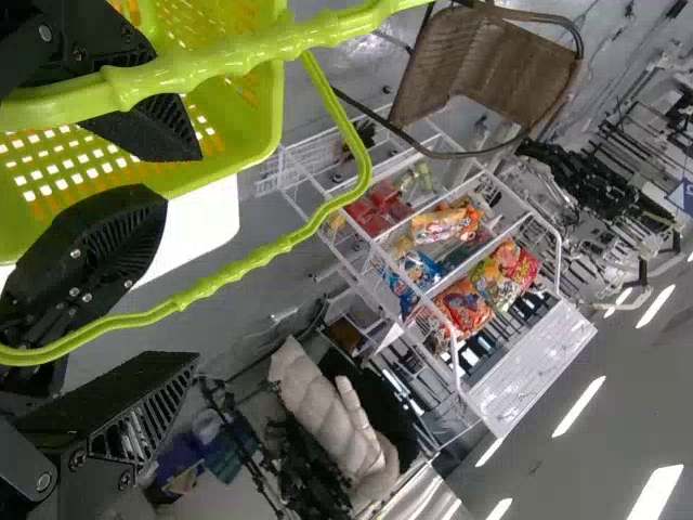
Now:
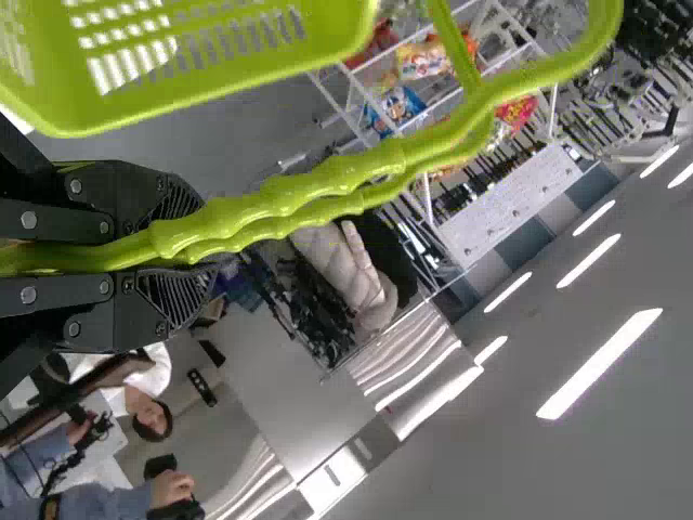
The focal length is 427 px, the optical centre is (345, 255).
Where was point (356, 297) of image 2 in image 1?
[352, 462]
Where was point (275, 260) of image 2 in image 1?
[264, 423]
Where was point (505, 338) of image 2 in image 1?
[509, 501]
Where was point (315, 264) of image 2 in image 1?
[307, 425]
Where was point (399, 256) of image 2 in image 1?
[396, 411]
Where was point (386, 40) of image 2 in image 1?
[398, 209]
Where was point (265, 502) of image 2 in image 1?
out of view
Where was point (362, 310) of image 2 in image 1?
[359, 478]
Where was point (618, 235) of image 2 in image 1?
[603, 378]
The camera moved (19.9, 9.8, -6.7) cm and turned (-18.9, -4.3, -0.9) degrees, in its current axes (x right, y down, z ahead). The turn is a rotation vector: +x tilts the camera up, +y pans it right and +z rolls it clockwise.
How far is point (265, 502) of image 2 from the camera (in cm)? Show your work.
Same point in image 1: out of view, so can't triangulate
Estimated depth ≈ 351.6 cm
